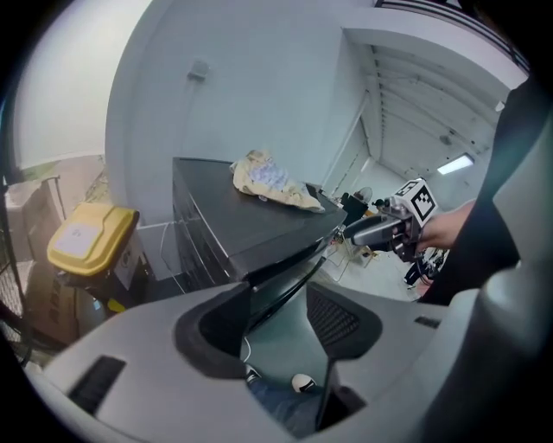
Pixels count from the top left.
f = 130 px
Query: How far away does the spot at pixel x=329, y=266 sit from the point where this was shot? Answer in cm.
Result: 202.8 centimetres
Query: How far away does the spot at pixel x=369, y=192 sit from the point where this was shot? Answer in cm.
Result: 334.7 centimetres
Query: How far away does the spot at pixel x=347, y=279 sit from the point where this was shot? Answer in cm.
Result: 197.6 centimetres
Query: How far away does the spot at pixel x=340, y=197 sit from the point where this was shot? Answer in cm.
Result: 417.4 centimetres
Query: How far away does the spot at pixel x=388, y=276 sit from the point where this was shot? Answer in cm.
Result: 241.7 centimetres
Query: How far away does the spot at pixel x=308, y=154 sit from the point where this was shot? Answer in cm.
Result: 131.3 centimetres
